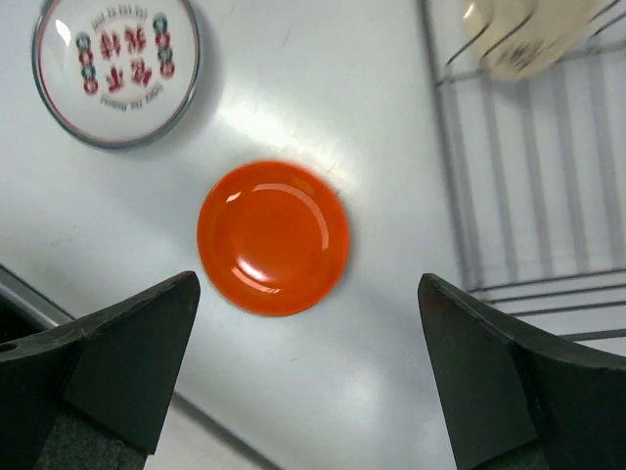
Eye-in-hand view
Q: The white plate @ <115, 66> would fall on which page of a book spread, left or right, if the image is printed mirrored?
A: right
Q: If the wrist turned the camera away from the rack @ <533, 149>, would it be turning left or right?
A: left
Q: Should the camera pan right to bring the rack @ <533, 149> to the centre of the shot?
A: yes
